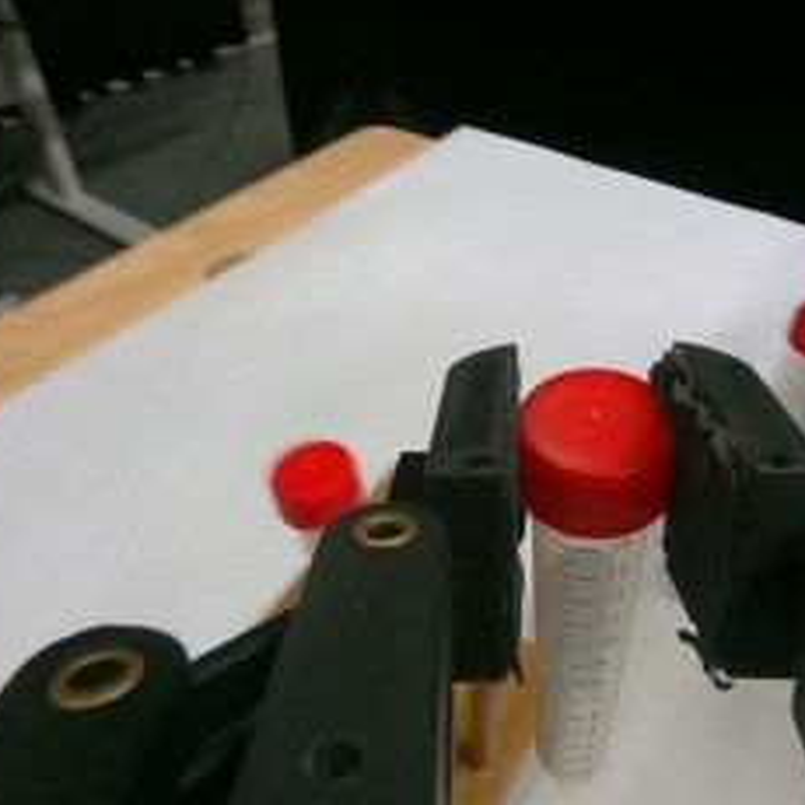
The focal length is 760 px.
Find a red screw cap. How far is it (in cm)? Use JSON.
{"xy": [316, 484], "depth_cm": 17.8}
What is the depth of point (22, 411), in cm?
37.3
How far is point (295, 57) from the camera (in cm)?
143.0
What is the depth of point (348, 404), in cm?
39.1
